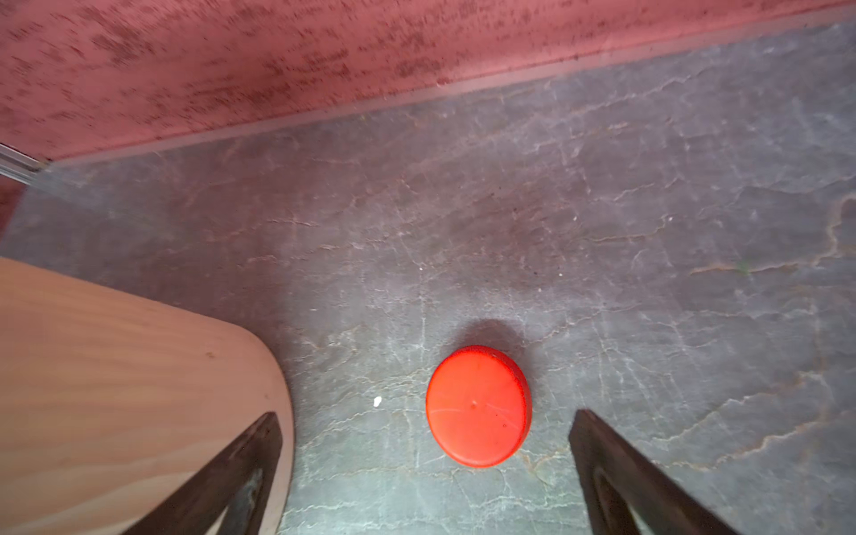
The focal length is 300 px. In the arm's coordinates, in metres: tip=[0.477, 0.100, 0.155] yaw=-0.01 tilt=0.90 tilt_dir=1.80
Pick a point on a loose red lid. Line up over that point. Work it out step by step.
Loose red lid: pixel (478, 406)
Spot straight below the gripper: (473, 417)
Error right in the image ≈ 0.003 m
Error up in the image ≈ 0.006 m
Image right, in the arm's axes = (cos(yaw), sin(yaw)) = (cos(-0.01), sin(-0.01)) = (1.000, -0.010)
Image up, in the arm's axes = (-sin(yaw), cos(yaw)) = (0.010, 1.000)
Move = error right × image right + error up × image up = 0.003 × (1.000, -0.010) + 0.006 × (0.010, 1.000) = (0.003, 0.006) m
Target = tip + move = (0.477, 0.100) + (0.003, 0.006) = (0.480, 0.106) m
Distance to move = √(0.003² + 0.006²) = 0.007 m
Lined up already (within 0.02 m)? 0.007 < 0.02, so yes
